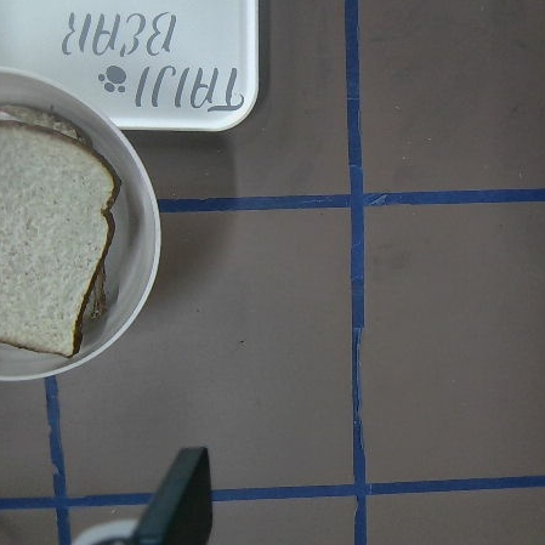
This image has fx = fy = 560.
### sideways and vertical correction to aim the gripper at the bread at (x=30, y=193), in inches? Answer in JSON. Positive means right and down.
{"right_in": -7.7, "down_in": -3.1}

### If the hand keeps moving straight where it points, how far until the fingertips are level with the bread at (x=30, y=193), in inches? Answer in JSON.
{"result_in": 7.3}

